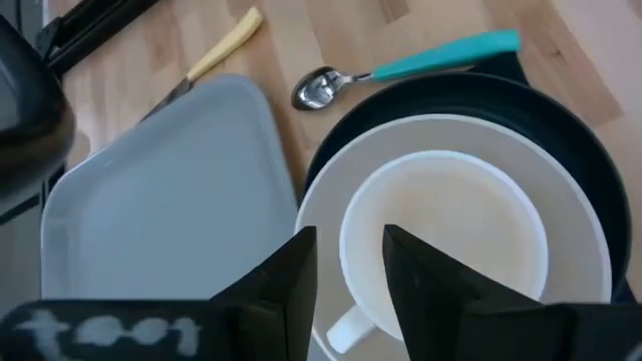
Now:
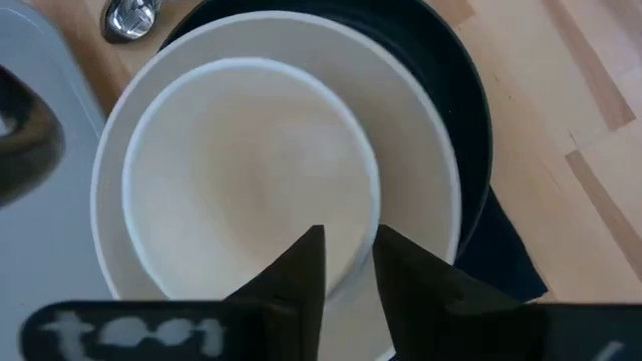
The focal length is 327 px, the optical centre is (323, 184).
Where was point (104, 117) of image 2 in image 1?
[285, 163]
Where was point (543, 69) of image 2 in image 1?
out of view
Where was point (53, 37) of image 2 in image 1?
[263, 104]
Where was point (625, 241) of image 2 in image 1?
out of view
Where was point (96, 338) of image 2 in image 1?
on the gripper
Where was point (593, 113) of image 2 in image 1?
out of view
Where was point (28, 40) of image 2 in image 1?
[245, 104]
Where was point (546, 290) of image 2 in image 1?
out of view
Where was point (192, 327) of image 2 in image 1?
on the gripper
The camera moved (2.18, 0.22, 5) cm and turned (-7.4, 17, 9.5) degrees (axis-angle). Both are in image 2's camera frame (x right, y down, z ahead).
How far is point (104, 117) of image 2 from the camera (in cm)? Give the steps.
In image 1: (285, 163)
Lens distortion: small
With the camera's turn undone = (285, 163) rotated by (7.4, -17, -9.5) degrees = (172, 132)
Disparity in x = 172 - 104 = 68 px
Pixels from centre = 172 - 323 = -151 px
Depth = (focal length × move right - pixels from centre × move ahead) / disparity = (327 × 2.18 - (-151) × 5) / 68 = (712.86 - (-755)) / 68 = 1467.86 / 68 = 21.6 cm
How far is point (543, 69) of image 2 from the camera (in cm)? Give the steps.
In image 1: out of view, so can't triangulate
Depth ≈ 19.0 cm
